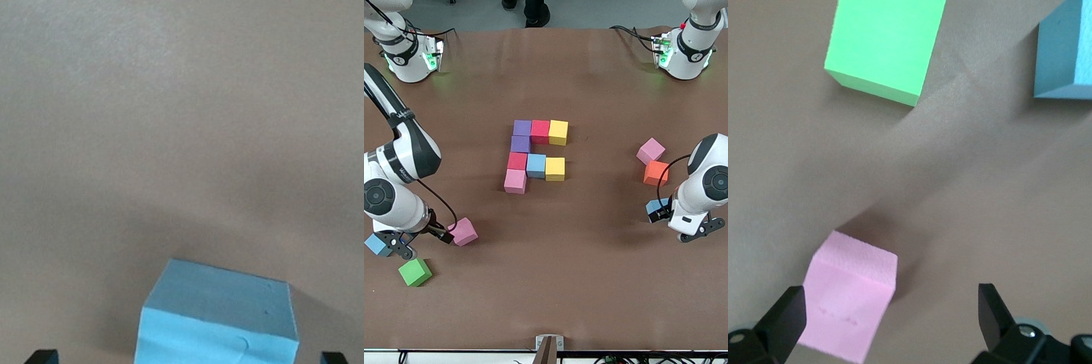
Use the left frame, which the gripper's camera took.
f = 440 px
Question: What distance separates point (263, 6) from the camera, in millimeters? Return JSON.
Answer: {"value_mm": 201}

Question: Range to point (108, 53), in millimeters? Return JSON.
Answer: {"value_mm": 215}

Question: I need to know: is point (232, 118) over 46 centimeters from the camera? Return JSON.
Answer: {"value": false}

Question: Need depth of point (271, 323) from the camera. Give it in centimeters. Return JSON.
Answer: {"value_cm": 17.2}

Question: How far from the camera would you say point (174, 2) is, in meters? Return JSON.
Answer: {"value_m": 0.206}

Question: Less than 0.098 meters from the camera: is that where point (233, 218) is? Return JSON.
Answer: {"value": false}

